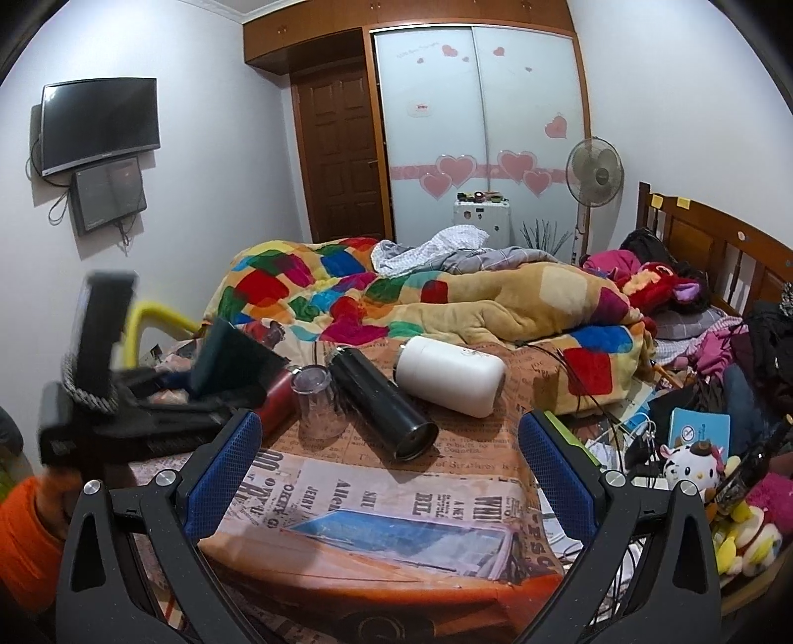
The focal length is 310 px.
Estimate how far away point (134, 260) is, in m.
1.106
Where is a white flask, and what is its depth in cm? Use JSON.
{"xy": [449, 374], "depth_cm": 37.3}
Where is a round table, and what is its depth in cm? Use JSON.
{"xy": [397, 560], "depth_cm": 24.5}
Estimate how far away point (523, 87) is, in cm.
148.5
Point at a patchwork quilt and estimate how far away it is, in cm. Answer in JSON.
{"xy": [397, 302], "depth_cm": 89.4}
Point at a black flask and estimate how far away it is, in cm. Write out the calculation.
Pixel: (382, 402)
Endpoints: (364, 418), (396, 385)
Apparent span = sqrt((396 - 364)**2 + (418 - 385)**2) = 46 px
Real span ~ 5.8 cm
Distance = focal length * real span / apparent span = 310 * 5.8 / 46 = 39.1 cm
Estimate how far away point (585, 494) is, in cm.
6.2
